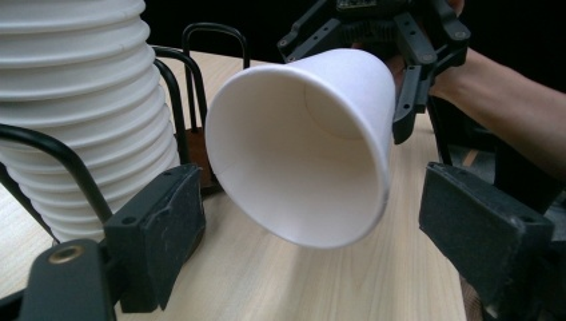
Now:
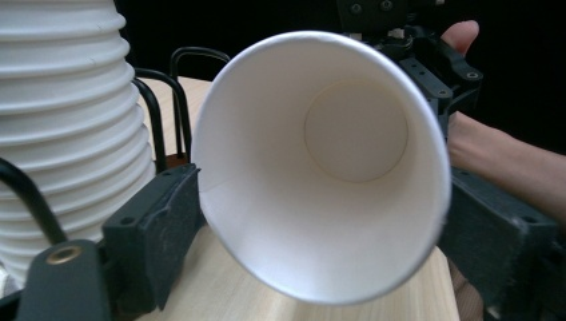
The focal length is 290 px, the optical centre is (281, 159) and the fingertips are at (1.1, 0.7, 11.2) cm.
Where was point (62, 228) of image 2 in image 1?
[104, 198]
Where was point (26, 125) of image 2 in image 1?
[69, 107]
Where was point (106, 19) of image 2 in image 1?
[130, 4]
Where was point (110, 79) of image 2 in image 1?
[136, 61]
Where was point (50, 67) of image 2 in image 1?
[86, 54]
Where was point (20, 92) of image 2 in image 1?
[62, 78]
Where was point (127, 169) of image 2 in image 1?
[153, 144]
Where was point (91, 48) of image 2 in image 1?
[119, 34]
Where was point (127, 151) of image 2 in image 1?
[153, 128]
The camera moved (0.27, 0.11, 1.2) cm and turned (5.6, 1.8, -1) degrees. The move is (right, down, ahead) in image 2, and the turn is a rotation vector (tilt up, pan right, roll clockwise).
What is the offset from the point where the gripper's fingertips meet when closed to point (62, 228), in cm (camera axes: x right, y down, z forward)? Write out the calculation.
Match in image 1: (104, 198)
Lens distortion: small
Without the rotation = (104, 198) rotated by (-5.6, -1.8, 1) degrees = (87, 225)
Parallax in x = 87 - 62 = 25 px
Pixels from centre = 87 - 281 = -194 px
Depth = (focal length · move right - pixels from centre · move ahead) / parallax = (290 · 0.27 - (-194) · 1.2) / 25 = (78.3 - (-232.8)) / 25 = 311.1 / 25 = 12.4 cm
Right of the camera = (x - centre x) · depth / focal length = (62 - 281) · 12.4 / 290 = -9.4 cm
Down from the camera = (y - centre y) · depth / focal length = (228 - 159) · 12.4 / 290 = 3.0 cm
Offset = (right, down, depth) - fingertips = (-9.4, 3.0, 12.4) - (1.1, 0.7, 11.2) = (-10.5, 2.3, 1.2) cm
Is that point where the fingertips would close? no
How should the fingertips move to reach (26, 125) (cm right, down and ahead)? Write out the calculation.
Match in image 1: (69, 107)
Lens distortion: small
Without the rotation = (69, 107) rotated by (-5.6, -1.8, 1) degrees = (58, 131)
Parallax in x = 58 - 26 = 32 px
Pixels from centre = 58 - 281 = -223 px
Depth = (focal length · move right - pixels from centre · move ahead) / parallax = (290 · 0.27 - (-223) · 1.2) / 32 = (78.3 - (-267.6)) / 32 = 345.9 / 32 = 10.8 cm
Right of the camera = (x - centre x) · depth / focal length = (26 - 281) · 10.8 / 290 = -9.5 cm
Down from the camera = (y - centre y) · depth / focal length = (125 - 159) · 10.8 / 290 = -1.3 cm
Offset = (right, down, depth) - fingertips = (-9.5, -1.3, 10.8) - (1.1, 0.7, 11.2) = (-10.6, -2.0, -0.4) cm
Is that point where the fingertips would close? no
